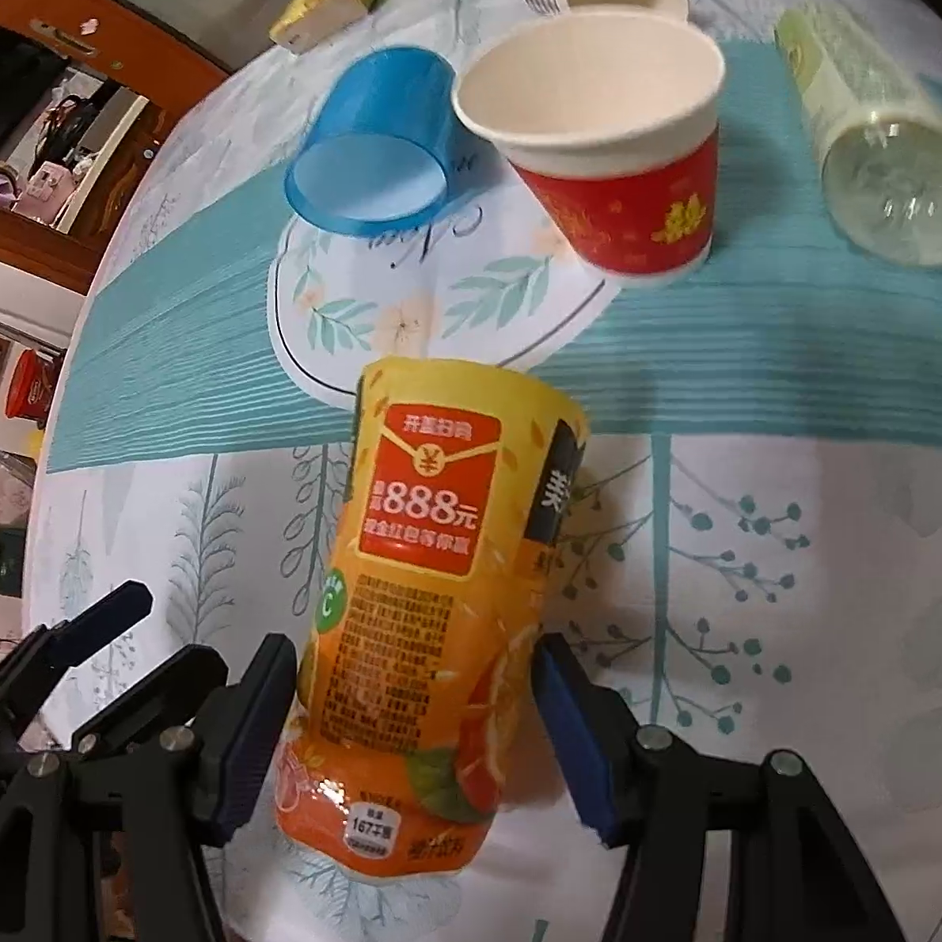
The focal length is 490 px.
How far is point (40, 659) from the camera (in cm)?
16.0
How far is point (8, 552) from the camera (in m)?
1.06
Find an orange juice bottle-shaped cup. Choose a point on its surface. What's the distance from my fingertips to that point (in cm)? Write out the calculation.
Where the fingertips would meet: pixel (417, 650), depth ≈ 12.9 cm
Orange juice bottle-shaped cup: pixel (428, 628), depth ≈ 9.5 cm
Forward = object depth - fingertip depth = 9.5 - 12.9 = -3.4 cm
Right of the fingertips ≈ 0.2 cm
Down from the fingertips ≈ -1.4 cm
Total distance = √(forward² + right² + down²) = √((-3.4)² + 0.2² + (-1.4)²) = 3.7 cm
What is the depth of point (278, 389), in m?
0.21
